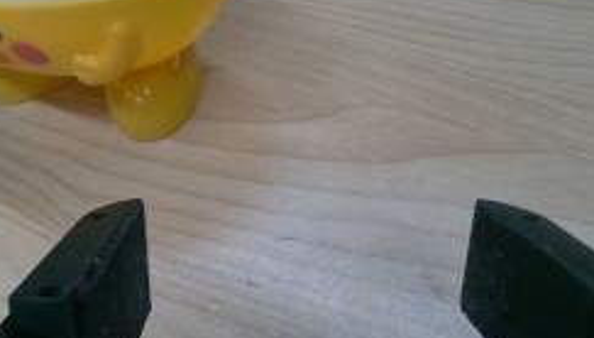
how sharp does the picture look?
a bit soft and blurry

Which is at a greater distance from the camera, point (328, 167) or the bowl @ (57, 28)? Answer in JSON.
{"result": "point (328, 167)"}

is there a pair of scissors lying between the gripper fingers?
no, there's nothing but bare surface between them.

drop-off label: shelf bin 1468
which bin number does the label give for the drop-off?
the label says bin 1468.

Tell me the distance from the camera to point (199, 111). [centimetres] Answer in JSON.
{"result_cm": 18.2}

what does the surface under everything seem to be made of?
wood, or something wood-look

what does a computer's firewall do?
filters network traffic

How far is point (570, 47) from where the picture was taken? [centimetres] Answer in JSON.
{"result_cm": 18.4}

